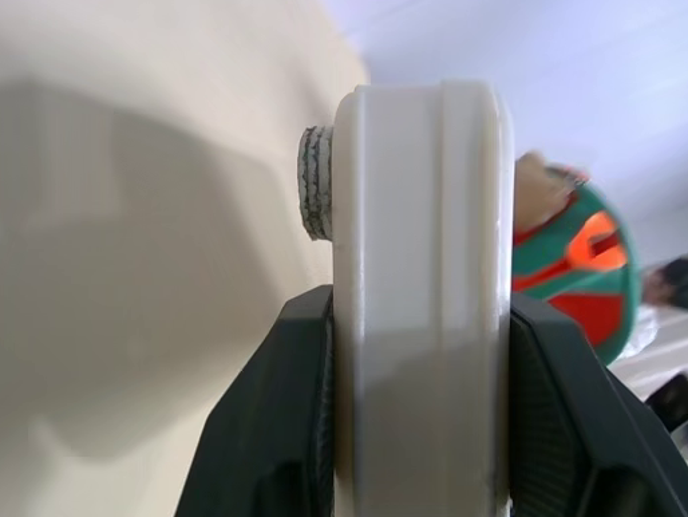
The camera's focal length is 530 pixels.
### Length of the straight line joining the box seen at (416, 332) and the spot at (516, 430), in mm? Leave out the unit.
19

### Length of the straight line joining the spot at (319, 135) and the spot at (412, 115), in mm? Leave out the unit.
17

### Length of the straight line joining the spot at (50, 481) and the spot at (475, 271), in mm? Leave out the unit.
90

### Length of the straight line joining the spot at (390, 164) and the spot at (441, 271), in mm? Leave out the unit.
17

